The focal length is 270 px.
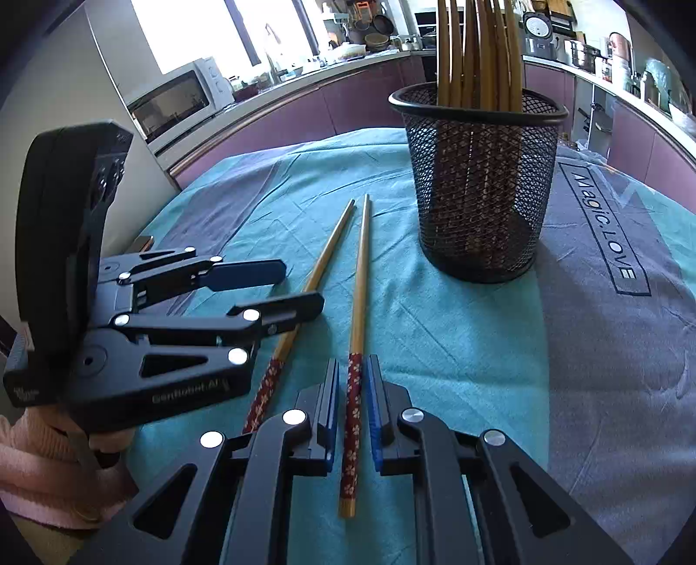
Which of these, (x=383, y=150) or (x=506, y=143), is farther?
(x=383, y=150)

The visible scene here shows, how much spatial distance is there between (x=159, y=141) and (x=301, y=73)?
112.6cm

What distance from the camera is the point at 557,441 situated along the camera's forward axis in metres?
0.07

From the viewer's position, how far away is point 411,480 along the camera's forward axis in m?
0.08

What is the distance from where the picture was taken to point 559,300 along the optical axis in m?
0.11

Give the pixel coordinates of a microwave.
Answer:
(174,102)

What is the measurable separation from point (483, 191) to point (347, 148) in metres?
0.21

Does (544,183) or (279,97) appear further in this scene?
(279,97)

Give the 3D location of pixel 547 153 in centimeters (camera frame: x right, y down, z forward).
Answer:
(7.9, -5.9, 7.3)

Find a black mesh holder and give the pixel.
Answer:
[480, 182]

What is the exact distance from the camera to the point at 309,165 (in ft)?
0.83

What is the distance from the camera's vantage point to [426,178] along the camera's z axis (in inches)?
4.27

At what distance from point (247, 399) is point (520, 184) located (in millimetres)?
161

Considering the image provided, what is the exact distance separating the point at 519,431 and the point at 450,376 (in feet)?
0.13

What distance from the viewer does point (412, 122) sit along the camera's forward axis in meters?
0.09

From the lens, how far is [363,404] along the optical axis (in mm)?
108

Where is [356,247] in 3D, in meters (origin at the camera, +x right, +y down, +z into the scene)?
(0.005, -0.034, 0.168)

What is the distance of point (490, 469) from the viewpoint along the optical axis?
0.05 m
